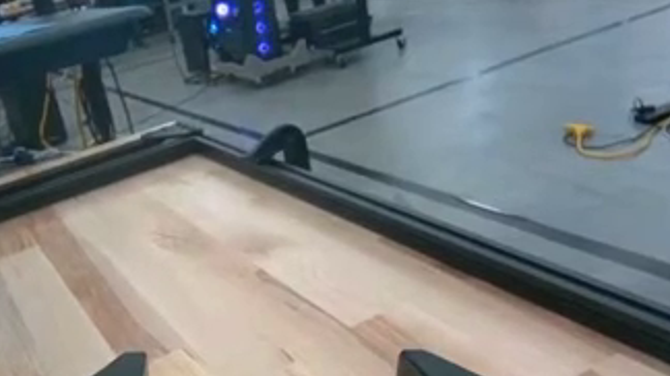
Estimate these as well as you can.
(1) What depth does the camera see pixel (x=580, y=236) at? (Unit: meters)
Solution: 2.49 metres.
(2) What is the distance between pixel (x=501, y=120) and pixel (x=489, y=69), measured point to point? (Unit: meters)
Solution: 0.97 metres.
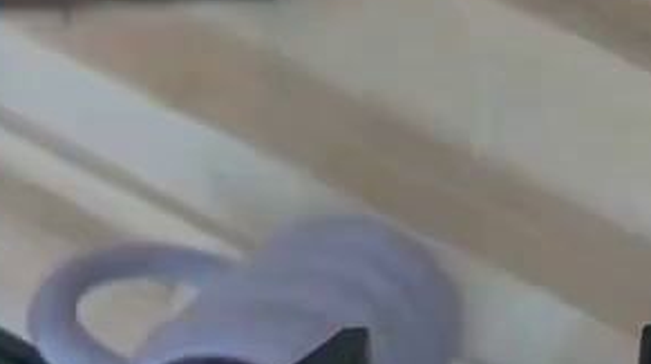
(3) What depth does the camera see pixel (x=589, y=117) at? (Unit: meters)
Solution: 0.25 metres.
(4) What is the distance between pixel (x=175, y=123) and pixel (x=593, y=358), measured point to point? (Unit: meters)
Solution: 0.20 metres.
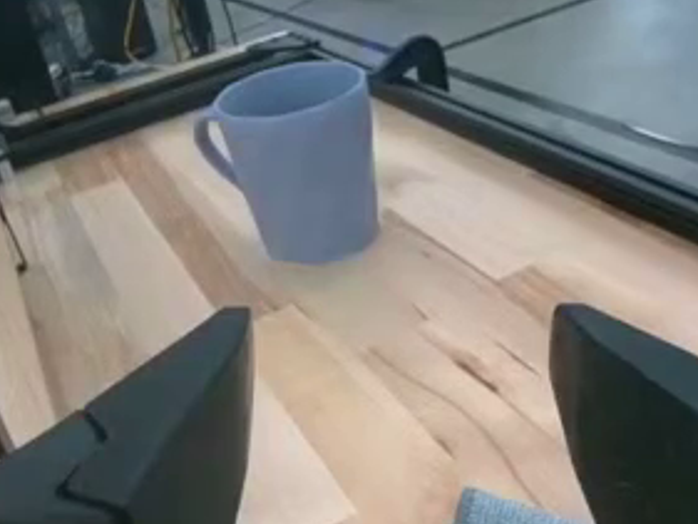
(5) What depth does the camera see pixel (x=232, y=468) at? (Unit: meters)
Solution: 0.09 metres.
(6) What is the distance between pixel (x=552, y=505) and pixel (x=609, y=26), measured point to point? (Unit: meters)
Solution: 3.68 metres.
